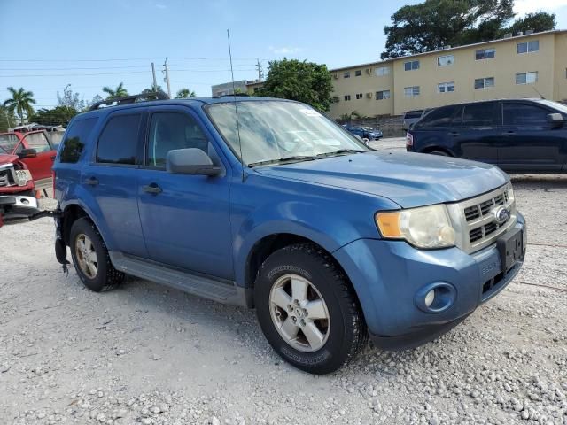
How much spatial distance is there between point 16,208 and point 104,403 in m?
7.61

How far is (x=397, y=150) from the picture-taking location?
408cm

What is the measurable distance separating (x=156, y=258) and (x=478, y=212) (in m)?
2.62

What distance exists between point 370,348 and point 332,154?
1.50 m

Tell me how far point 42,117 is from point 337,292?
77.0m

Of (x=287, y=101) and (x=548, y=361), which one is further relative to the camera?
(x=287, y=101)

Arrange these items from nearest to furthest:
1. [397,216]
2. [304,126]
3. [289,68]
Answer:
[397,216] → [304,126] → [289,68]

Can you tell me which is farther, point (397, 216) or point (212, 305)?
point (212, 305)

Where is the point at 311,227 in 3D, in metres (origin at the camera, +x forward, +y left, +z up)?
(2.64, -0.16, -0.09)

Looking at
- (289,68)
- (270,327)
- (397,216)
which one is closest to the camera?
(397,216)

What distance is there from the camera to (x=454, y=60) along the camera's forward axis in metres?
42.9

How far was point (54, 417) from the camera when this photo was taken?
106 inches

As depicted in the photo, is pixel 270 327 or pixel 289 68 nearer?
pixel 270 327

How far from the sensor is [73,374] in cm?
316

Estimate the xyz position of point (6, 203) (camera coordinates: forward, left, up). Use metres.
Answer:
(8.67, 5.30, 0.18)

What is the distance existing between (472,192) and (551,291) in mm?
1785

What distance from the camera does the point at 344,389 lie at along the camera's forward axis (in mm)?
2746

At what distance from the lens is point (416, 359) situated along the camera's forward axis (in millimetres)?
2988

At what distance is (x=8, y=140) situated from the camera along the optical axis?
1094cm

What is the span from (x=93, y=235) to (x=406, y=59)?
153ft

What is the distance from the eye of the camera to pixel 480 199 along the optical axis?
274 centimetres

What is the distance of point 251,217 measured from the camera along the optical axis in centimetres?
298

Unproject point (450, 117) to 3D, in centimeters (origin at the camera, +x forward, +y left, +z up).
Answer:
(955, -353, 201)
